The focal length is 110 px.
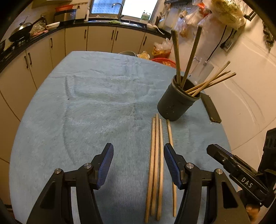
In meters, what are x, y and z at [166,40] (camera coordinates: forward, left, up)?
(0.914, -0.313, 0.861)

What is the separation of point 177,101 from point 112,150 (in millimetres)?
177

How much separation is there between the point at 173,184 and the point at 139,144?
0.115 metres

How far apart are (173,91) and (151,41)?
4.252 feet

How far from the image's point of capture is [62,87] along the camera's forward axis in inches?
9.27

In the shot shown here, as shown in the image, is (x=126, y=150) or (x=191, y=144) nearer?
(x=126, y=150)

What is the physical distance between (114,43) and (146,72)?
1113 millimetres

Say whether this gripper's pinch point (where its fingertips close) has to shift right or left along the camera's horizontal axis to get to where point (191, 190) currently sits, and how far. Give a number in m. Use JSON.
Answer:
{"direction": "right", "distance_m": 0.035}

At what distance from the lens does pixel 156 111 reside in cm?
28.4

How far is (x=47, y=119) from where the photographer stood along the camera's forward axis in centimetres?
17.6

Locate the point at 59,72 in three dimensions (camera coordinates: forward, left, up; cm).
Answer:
(26.6, 27.1, 15.8)

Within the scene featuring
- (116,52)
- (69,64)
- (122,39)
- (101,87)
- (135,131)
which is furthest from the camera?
(116,52)

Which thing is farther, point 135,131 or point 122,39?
point 122,39

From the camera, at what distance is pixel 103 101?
0.825 ft

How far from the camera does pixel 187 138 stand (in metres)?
0.261

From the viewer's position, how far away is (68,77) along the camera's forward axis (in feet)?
0.866

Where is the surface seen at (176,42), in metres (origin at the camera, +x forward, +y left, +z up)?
(0.125, -0.060, 0.118)

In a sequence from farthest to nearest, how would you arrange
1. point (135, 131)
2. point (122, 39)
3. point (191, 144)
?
point (122, 39), point (191, 144), point (135, 131)

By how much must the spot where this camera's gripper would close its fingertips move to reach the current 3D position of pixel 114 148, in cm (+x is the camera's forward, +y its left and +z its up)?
(6.4, 4.5, -2.4)

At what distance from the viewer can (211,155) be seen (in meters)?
0.139

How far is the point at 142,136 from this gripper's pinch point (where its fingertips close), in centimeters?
9.7

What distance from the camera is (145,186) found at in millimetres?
168

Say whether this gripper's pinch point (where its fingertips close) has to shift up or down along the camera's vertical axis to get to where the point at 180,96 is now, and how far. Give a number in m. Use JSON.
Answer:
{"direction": "up", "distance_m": 0.081}

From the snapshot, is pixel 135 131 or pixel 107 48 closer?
pixel 135 131

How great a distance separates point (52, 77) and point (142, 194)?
40.8cm

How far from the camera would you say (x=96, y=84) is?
278mm

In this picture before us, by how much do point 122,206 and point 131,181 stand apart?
52 millimetres
